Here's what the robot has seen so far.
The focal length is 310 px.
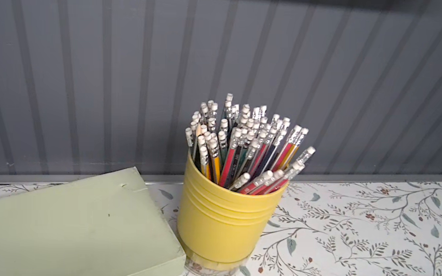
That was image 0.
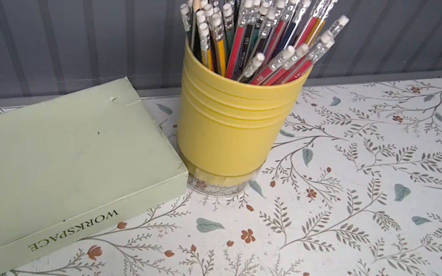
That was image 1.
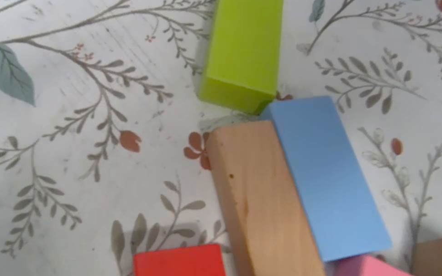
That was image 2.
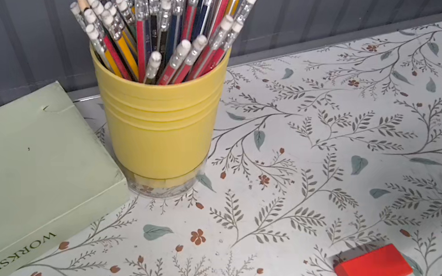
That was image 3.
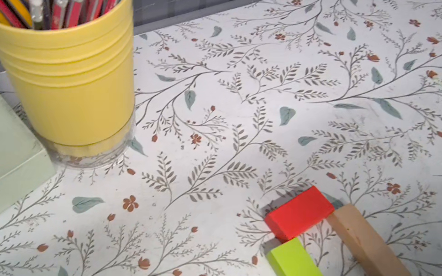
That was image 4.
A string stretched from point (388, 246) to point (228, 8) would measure 15 inches.
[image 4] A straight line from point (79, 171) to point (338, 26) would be 17 inches long.
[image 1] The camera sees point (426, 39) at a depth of 26 inches.
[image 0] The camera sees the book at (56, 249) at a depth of 13 inches.
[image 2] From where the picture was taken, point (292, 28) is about 7 inches away.
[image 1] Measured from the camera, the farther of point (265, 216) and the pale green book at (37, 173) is point (265, 216).
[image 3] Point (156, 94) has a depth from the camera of 9 inches.
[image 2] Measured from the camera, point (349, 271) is 5 inches away.
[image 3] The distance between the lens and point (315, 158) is 16 inches.
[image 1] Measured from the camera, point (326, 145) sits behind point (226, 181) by 5 inches.
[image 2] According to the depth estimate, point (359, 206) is 5 inches from the camera.
